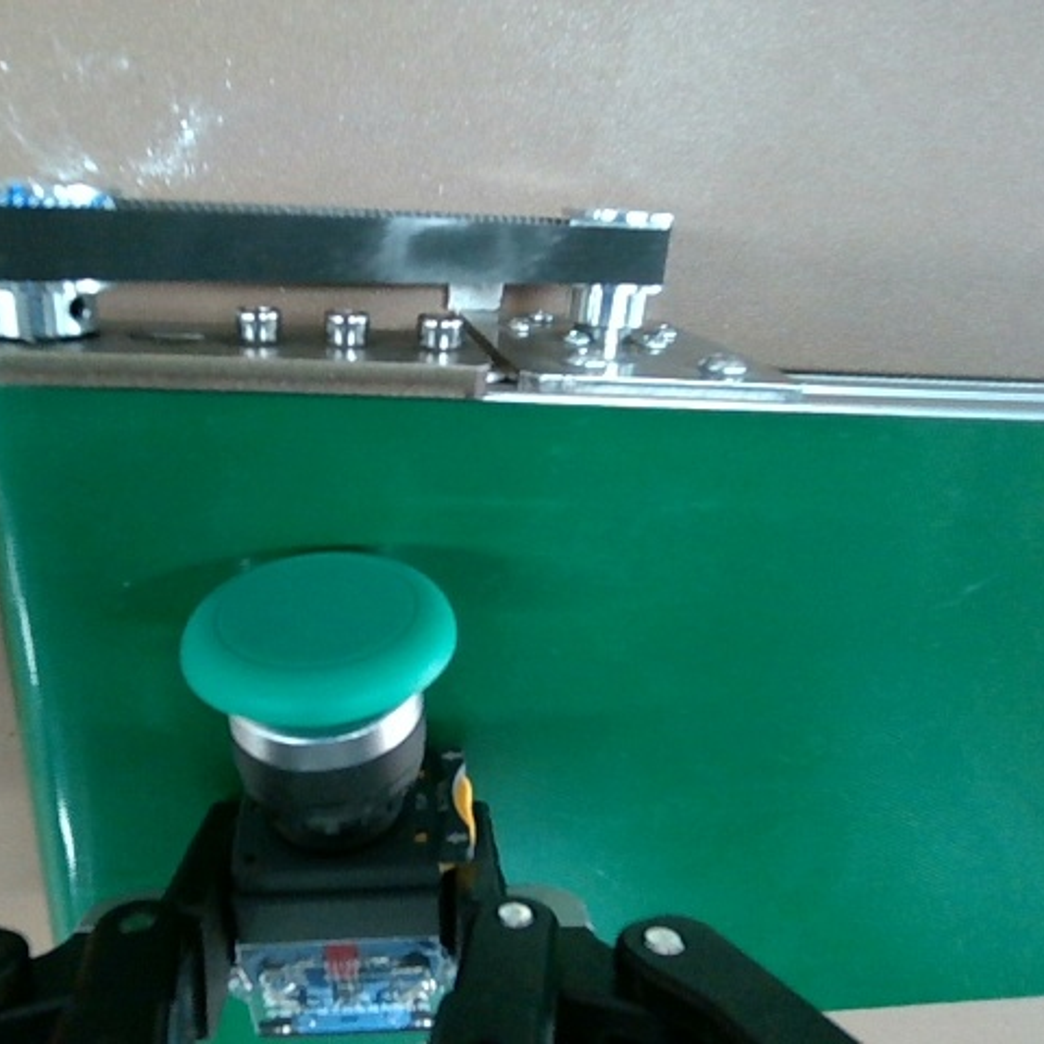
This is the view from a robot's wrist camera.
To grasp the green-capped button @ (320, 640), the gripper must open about 4 cm.
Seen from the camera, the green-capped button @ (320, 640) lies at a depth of 12 cm.
